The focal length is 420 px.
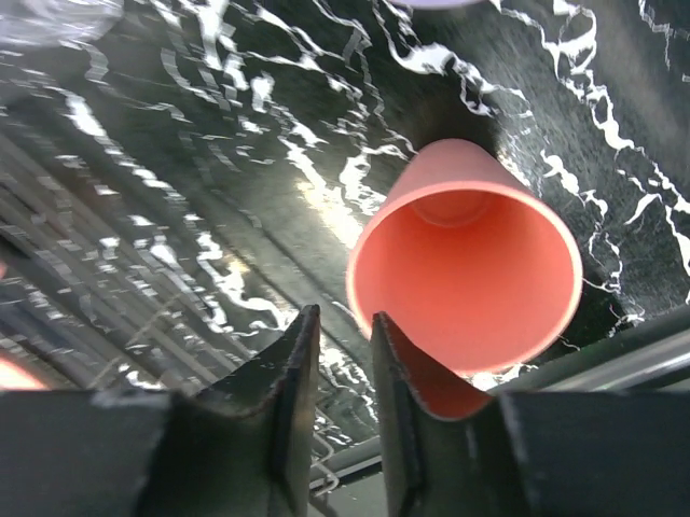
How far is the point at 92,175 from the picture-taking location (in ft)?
1.045

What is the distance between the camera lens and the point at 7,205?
0.348 m

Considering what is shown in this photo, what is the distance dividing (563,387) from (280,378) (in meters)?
0.318

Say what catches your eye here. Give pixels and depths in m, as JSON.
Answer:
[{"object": "table", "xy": [286, 221], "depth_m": 0.307}]

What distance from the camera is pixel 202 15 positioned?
0.252m

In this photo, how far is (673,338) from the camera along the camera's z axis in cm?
30.2

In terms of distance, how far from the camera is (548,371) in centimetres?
33.0

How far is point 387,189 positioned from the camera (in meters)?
0.282

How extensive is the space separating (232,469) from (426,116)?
9.46 inches

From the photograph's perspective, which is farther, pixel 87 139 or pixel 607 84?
pixel 87 139

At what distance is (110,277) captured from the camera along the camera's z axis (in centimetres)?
36.4

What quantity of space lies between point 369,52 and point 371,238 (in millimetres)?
126

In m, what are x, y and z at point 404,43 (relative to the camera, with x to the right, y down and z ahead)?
(0.032, -0.125, 0.239)

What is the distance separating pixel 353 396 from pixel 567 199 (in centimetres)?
23.9

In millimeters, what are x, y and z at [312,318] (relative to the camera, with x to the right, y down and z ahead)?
(-12, 17, 133)

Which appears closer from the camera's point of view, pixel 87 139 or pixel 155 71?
pixel 155 71

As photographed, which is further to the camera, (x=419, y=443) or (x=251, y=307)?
(x=251, y=307)

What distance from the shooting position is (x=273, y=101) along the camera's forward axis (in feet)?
0.880
